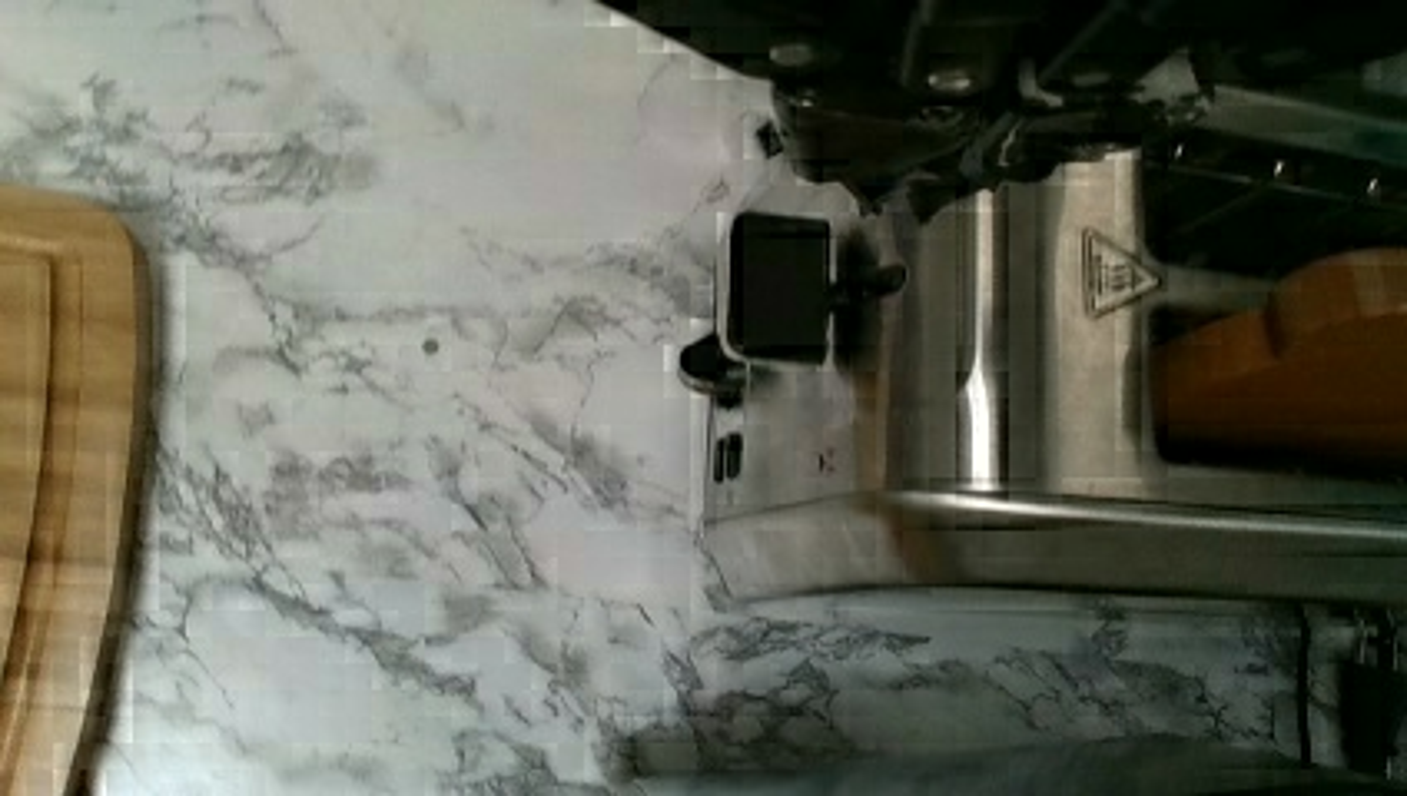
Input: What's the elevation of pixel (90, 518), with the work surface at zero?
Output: Approx. 19 millimetres.
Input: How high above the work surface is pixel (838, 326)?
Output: Approx. 148 millimetres.
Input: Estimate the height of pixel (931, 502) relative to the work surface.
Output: Approx. 173 millimetres.
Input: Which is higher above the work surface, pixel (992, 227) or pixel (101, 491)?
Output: Pixel (992, 227).
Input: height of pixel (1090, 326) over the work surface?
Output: Approx. 190 millimetres.
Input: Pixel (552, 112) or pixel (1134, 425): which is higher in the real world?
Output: Pixel (1134, 425).
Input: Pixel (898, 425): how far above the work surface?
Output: Approx. 166 millimetres.
